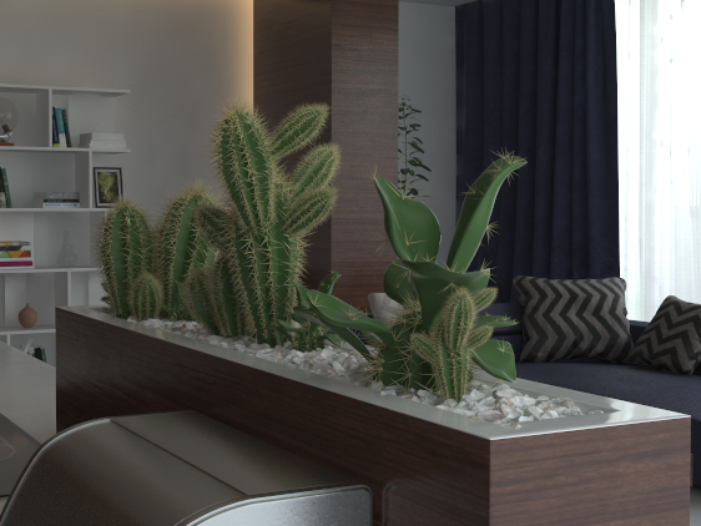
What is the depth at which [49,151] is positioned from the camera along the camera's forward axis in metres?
6.48

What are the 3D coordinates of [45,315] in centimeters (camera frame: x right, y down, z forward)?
(-188, 33, 669)

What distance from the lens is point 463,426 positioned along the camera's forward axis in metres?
0.75

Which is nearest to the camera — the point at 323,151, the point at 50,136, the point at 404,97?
the point at 323,151

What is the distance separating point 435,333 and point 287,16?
6140 mm

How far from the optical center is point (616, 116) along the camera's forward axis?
6682mm

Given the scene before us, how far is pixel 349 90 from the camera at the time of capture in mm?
6379

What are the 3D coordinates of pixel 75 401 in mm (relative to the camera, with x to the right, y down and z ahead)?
(-384, 194, 1520)

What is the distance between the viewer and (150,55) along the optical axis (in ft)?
22.8

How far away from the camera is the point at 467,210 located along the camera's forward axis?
3.14ft

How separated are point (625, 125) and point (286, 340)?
5.89m

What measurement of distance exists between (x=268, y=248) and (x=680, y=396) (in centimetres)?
386

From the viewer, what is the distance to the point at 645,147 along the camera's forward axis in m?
6.54

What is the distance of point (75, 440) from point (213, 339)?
0.23 metres

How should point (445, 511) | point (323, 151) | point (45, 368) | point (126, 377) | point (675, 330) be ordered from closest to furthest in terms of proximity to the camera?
point (445, 511), point (323, 151), point (126, 377), point (45, 368), point (675, 330)

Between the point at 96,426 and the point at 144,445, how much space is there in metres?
0.10

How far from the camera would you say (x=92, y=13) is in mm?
6755

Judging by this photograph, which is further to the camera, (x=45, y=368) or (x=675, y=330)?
(x=675, y=330)

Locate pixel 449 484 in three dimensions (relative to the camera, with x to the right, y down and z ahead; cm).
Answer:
(7, 15, 75)

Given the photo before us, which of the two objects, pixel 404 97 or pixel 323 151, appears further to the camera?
pixel 404 97

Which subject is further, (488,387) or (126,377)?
(126,377)

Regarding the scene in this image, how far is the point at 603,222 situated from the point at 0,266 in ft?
11.8

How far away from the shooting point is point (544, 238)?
7235 millimetres
